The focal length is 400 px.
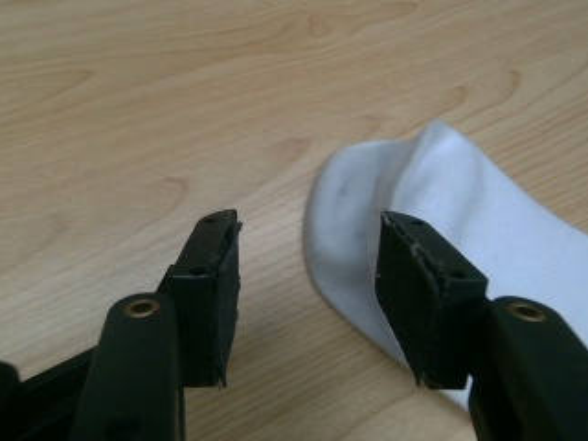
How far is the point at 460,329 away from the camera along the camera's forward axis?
74mm

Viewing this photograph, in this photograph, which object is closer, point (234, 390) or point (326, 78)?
point (234, 390)

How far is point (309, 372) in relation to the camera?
12.2 centimetres

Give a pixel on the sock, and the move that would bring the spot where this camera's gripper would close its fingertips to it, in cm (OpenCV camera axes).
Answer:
(522, 248), offset (8.1, 0.3, 3.8)

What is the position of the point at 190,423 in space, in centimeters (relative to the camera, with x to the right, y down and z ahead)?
(-2.9, 5.7, 11.1)

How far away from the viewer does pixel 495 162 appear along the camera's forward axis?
0.171m

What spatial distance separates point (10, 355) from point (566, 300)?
18.0 centimetres

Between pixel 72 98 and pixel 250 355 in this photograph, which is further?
pixel 72 98

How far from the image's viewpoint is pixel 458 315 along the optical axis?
0.073 m

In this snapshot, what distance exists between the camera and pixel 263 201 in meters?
0.145

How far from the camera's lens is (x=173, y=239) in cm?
13.3

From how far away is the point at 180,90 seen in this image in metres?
0.161

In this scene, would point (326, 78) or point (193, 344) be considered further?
point (326, 78)

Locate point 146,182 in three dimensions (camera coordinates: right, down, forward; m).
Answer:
(-0.053, -0.014, 0.141)

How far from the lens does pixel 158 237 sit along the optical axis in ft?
0.435

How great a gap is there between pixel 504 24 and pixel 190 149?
0.179 m

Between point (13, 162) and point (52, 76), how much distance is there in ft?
0.138

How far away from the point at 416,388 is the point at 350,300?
33mm
